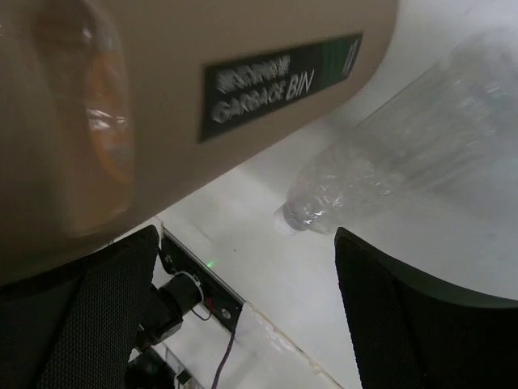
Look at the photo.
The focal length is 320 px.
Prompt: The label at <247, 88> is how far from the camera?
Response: approx. 113 mm

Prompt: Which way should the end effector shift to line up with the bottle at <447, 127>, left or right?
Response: right

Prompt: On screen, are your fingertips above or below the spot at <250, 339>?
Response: above

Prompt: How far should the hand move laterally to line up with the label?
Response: right: 2 mm

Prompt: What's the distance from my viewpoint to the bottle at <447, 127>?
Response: approx. 217 mm

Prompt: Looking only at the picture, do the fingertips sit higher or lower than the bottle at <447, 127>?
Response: lower

